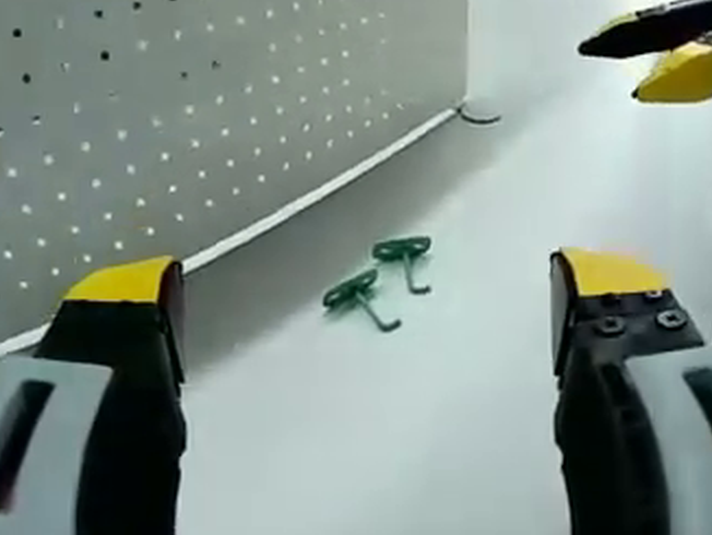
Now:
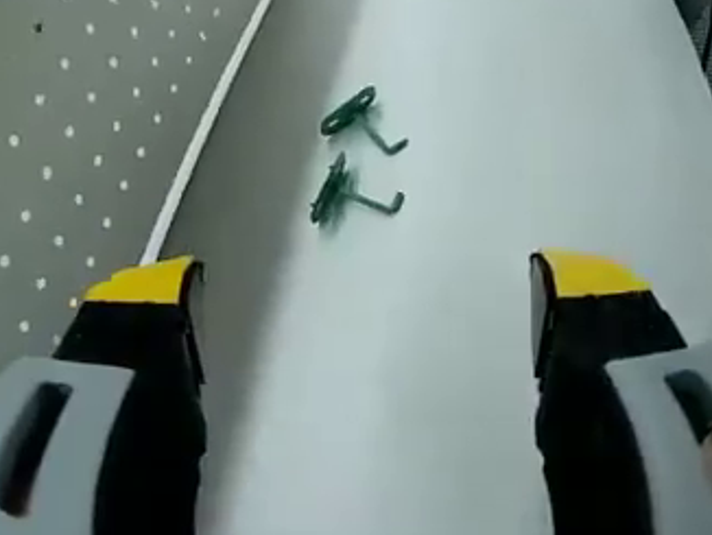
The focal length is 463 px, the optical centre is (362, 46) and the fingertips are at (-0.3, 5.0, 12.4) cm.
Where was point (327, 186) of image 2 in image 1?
[349, 285]
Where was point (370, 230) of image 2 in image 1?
[363, 334]
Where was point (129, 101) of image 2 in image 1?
[221, 166]
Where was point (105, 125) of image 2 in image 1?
[193, 168]
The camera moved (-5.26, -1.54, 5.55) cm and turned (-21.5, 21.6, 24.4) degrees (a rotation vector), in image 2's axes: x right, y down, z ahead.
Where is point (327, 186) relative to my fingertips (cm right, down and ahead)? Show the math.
Match in image 1: (349, 285)
Lens distortion: too large to triangulate
Depth by eye ≈ 24.9 cm
Right of the camera ≈ -1.9 cm
Down from the camera ≈ 7.8 cm
Offset = (right, down, depth) - fingertips = (-1.9, 7.8, 24.9) - (-0.3, 5.0, 12.4) = (-1.6, 2.8, 12.5) cm
Between the fingers? no
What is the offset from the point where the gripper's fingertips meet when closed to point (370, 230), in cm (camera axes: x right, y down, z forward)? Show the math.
Match in image 1: (363, 334)
Lens distortion: too large to triangulate
Depth by eye ≈ 24.1 cm
Right of the camera ≈ 0.4 cm
Down from the camera ≈ 10.1 cm
Offset = (right, down, depth) - fingertips = (0.4, 10.1, 24.1) - (-0.3, 5.0, 12.4) = (0.7, 5.1, 11.7) cm
Between the fingers? no
